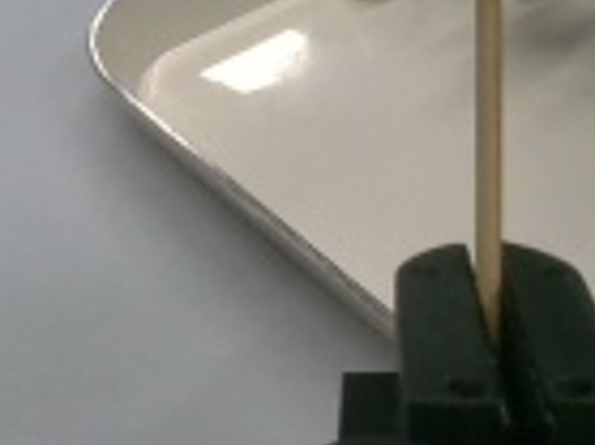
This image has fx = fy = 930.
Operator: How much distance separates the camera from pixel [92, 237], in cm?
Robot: 19.8
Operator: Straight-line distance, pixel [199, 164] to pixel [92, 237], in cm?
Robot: 2.8
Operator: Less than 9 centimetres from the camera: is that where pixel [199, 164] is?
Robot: No
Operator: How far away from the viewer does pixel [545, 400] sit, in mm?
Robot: 75
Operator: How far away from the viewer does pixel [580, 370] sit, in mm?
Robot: 78
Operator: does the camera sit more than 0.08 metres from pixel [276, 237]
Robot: Yes
